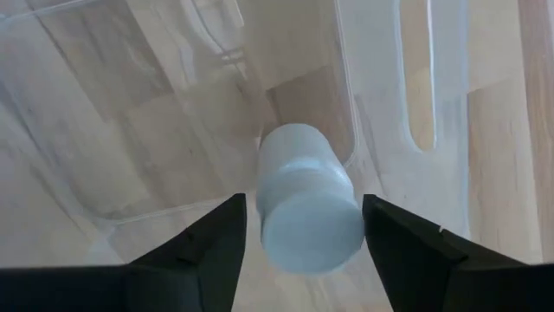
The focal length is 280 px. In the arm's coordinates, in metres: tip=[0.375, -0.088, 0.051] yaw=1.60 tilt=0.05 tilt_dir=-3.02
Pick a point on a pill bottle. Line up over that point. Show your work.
Pill bottle: at (308, 198)
Spot straight below the gripper: (309, 204)
Offset right in the picture ~ -0.002 m
Offset up in the picture ~ 0.011 m
Picture right, in the arm's axes = (cos(yaw), sin(yaw)) = (cos(1.60), sin(1.60)) = (-0.029, 1.000)
Picture up, in the arm's axes = (-sin(yaw), cos(yaw)) = (-1.000, -0.029)
Move = offset right * picture right + offset up * picture up = -0.002 * (-0.029, 1.000) + 0.011 * (-1.000, -0.029) = (-0.011, -0.002) m
Goal = tip + move = (0.375, -0.088) + (-0.011, -0.002) = (0.364, -0.090) m
Length of the move = sqrt((-0.011)**2 + (-0.002)**2) = 0.011 m
Lined up before the move (within 0.02 m)? 0.011 < 0.02, so yes
